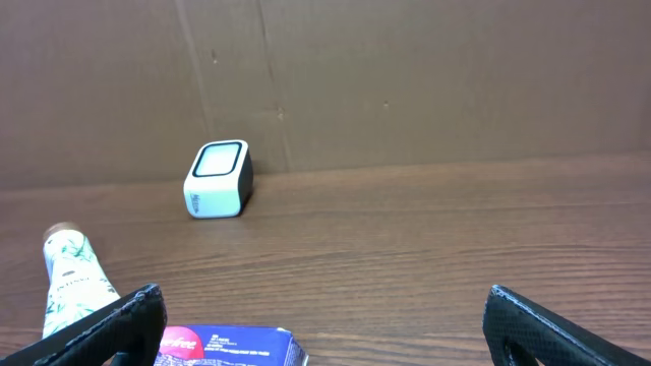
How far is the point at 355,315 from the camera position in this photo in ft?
1.025

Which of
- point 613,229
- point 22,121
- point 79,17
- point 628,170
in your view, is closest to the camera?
point 613,229

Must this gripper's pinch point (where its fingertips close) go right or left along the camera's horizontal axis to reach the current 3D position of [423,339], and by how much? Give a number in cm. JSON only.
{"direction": "right", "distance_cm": 8.7}

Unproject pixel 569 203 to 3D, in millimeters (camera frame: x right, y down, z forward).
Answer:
(328, 30, 434)

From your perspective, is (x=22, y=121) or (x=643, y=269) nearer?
(x=643, y=269)

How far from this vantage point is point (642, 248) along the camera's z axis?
0.345 meters

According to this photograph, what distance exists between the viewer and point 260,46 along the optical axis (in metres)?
0.562

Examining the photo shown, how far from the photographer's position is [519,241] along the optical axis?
37.9 centimetres

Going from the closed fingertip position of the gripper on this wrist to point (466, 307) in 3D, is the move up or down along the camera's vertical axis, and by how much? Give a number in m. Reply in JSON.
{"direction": "down", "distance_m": 0.082}

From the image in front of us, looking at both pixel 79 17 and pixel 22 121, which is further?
pixel 22 121

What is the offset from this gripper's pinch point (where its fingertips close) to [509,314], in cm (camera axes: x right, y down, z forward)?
(4.7, -0.1, -1.3)

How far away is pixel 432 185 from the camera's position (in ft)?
1.732

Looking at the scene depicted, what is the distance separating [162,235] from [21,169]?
0.530 m

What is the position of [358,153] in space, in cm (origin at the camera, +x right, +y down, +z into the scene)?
(6.7, -5.3, 61.7)

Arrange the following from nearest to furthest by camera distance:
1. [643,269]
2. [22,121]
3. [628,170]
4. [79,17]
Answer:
[643,269], [628,170], [79,17], [22,121]

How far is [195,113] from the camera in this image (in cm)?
63.1

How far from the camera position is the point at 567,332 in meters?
0.065

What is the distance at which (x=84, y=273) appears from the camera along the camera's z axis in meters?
0.371

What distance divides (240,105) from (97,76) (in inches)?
11.36

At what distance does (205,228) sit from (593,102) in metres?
0.643

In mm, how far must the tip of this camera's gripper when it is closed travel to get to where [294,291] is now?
272

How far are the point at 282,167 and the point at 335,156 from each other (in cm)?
10.8

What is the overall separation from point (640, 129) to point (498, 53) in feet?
0.873

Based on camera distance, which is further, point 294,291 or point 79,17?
point 79,17

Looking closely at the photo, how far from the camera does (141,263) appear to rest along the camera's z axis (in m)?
0.432

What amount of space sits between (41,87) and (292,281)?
675mm

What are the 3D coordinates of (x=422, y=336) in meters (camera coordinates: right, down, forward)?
(0.087, 0.134, 0.284)
